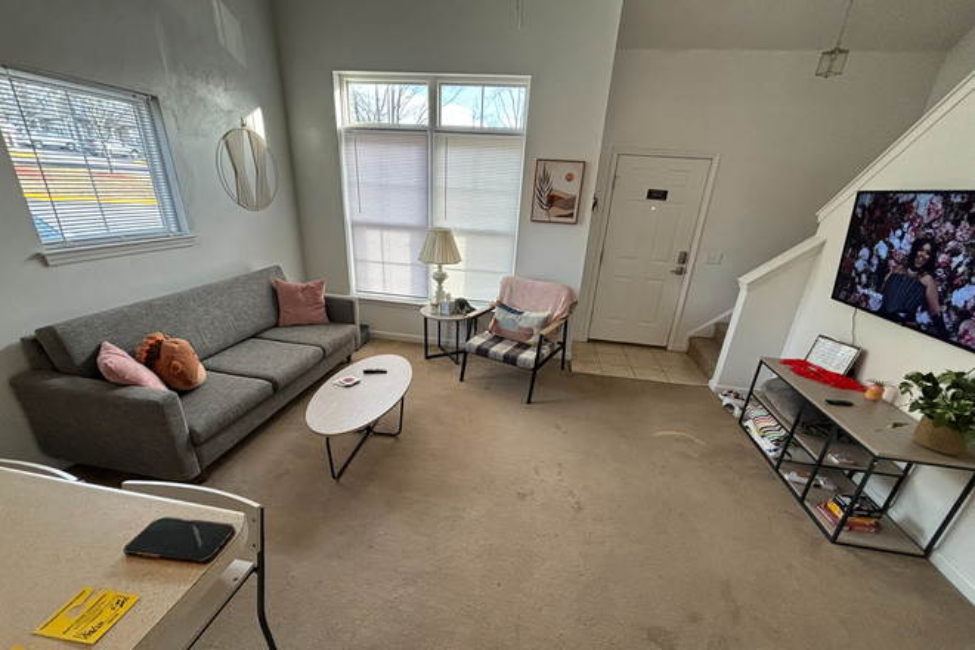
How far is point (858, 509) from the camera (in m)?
1.917
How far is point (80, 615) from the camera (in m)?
0.646
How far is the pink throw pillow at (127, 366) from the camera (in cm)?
186.2
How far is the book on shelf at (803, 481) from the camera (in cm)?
216.4
